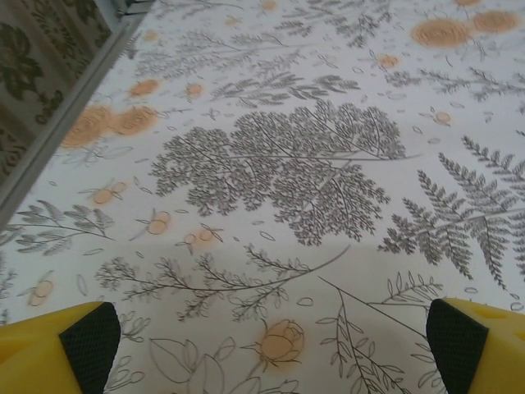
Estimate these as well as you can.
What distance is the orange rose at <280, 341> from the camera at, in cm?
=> 13.8 cm
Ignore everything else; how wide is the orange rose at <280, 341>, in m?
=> 0.017 m
